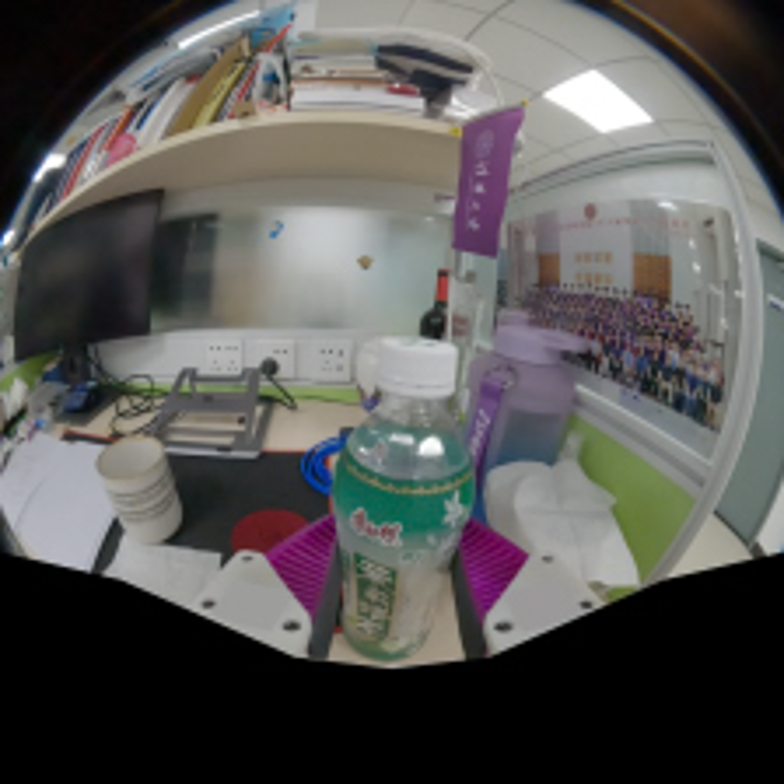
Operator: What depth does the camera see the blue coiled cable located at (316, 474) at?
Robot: Around 14.6 inches.
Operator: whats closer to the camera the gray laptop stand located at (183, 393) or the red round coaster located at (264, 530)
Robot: The red round coaster.
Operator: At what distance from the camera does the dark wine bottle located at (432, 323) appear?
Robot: Around 21.8 inches.
